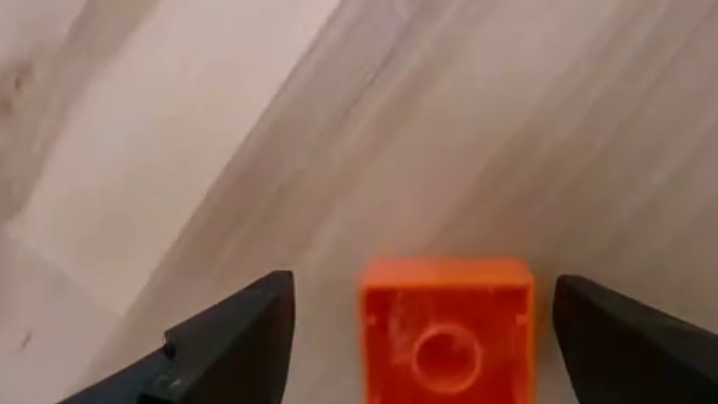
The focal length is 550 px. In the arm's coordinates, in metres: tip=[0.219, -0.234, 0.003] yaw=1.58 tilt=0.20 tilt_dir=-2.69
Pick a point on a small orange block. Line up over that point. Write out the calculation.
Small orange block: pixel (443, 306)
Where the gripper would land: (421, 303)
Gap right in the picture ~ 0.004 m
Gap up in the picture ~ 0.002 m
Picture right, in the arm's axes = (cos(yaw), sin(yaw)) = (cos(1.58), sin(1.58)) = (-0.009, 1.000)
Picture up, in the arm's axes = (-sin(yaw), cos(yaw)) = (-1.000, -0.009)
Move = gap right * picture right + gap up * picture up = 0.004 * (-0.009, 1.000) + 0.002 * (-1.000, -0.009) = (-0.002, 0.004) m
Target = tip + move = (0.219, -0.234) + (-0.002, 0.004) = (0.217, -0.230) m
Distance to move = sqrt((-0.002)**2 + 0.004**2) = 0.004 m
Already lined up (within 0.02 m)? 0.004 < 0.02, so yes
